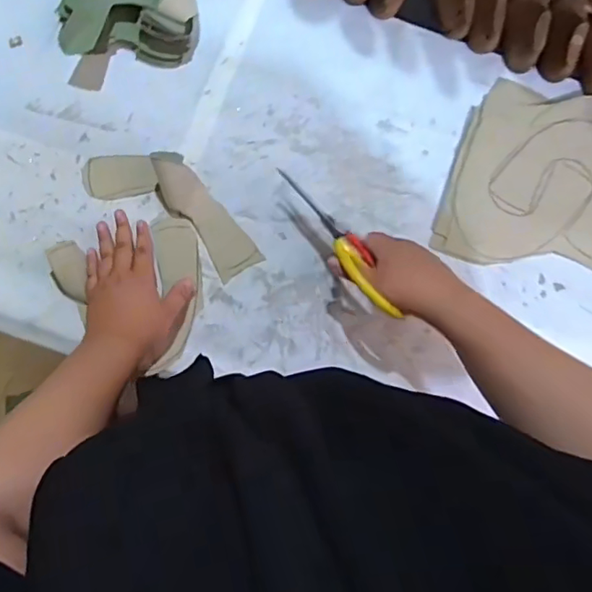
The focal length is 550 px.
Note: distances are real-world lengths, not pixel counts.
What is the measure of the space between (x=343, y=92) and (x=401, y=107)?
0.252 feet

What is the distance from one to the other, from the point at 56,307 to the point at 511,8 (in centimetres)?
71.5

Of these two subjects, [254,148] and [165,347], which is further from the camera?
[254,148]

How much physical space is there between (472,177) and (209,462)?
0.51 metres

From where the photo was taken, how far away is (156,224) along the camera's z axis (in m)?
0.65

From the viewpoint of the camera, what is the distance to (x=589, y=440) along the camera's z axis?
47.6 centimetres

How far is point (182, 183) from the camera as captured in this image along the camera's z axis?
636mm

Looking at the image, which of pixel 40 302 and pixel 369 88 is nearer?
pixel 40 302

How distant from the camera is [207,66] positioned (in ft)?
2.26

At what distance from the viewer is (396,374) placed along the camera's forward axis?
0.68 metres

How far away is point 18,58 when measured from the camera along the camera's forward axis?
0.64 meters

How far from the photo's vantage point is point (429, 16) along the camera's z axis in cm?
75.8

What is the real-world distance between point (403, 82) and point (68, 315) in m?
0.53

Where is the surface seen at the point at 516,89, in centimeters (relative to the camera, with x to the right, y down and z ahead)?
(28.9, -28.0, 75.9)

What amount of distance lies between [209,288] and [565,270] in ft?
1.43

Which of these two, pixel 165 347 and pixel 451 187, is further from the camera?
pixel 451 187

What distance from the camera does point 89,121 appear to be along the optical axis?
0.65 metres

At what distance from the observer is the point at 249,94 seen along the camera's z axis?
700 mm

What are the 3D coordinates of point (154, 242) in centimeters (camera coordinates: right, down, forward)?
(-17.2, -6.5, 64.1)

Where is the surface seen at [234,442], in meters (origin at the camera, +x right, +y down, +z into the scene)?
(-0.044, 0.097, 0.390)

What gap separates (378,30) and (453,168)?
21.9 cm
